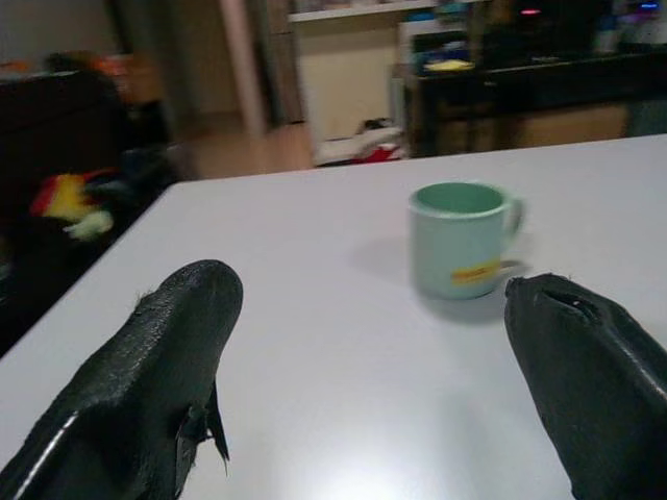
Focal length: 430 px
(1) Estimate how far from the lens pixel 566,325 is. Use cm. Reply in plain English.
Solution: The depth at pixel 566,325 is 7.6 centimeters.
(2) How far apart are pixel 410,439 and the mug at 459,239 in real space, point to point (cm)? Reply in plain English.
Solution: The estimated distance from the mug at 459,239 to pixel 410,439 is 14.7 centimeters.
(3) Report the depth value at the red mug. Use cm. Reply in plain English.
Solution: I can't answer that: there isn't a red mug in the photo.
